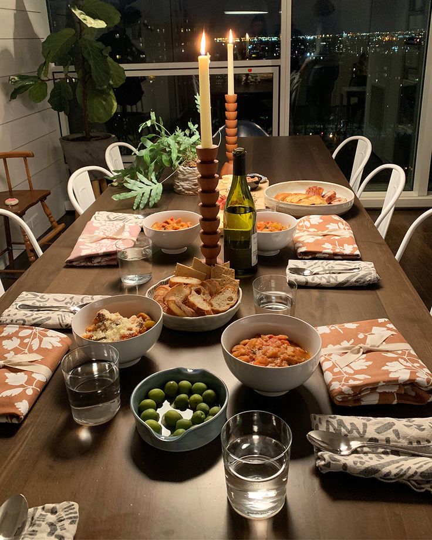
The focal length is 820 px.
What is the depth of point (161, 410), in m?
1.332
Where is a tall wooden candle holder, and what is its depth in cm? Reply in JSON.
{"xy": [208, 203], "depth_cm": 170.6}
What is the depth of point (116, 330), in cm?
146.0
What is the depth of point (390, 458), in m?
1.228
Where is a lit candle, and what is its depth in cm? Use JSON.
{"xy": [205, 95], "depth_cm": 160.2}
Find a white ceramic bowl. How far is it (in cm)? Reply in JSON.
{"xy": [271, 374], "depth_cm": 132.2}
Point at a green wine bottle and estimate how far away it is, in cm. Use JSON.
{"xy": [240, 222], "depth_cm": 179.6}
